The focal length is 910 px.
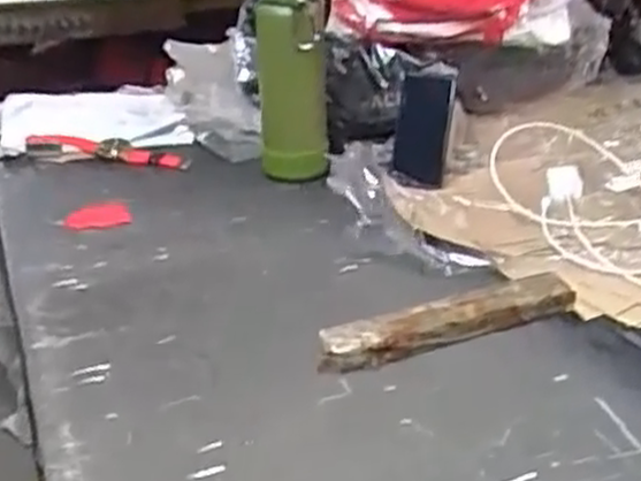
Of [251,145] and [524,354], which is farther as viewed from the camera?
[251,145]

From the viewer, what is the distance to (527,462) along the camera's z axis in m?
0.732

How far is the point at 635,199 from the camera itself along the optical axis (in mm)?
1239

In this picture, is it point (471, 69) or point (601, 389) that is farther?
point (471, 69)

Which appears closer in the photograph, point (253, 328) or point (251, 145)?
point (253, 328)

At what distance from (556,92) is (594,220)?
0.359 metres

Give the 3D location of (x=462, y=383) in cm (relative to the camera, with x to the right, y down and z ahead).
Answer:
(13.1, 13.2, 83.3)

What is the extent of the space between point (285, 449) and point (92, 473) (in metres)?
0.156

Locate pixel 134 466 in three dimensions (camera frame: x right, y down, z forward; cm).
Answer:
(-15.1, 18.4, 74.3)

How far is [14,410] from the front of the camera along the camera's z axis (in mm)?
2225

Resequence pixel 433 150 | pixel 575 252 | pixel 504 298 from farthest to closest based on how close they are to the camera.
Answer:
pixel 433 150 > pixel 575 252 > pixel 504 298

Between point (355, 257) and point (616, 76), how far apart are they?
842 millimetres

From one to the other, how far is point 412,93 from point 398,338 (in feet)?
1.970

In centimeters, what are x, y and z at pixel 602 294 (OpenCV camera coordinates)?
(31.6, 6.0, 100.5)

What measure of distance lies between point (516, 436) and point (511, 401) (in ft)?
0.155

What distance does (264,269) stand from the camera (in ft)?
3.408

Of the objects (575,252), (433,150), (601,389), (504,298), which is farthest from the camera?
(433,150)

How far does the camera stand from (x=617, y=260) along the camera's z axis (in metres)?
1.078

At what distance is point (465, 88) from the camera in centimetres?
139.1

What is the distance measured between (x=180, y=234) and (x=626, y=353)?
53.9 cm

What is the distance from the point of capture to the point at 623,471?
724mm

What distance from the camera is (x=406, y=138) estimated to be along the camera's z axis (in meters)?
1.349

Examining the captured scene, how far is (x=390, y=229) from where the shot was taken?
1040 millimetres
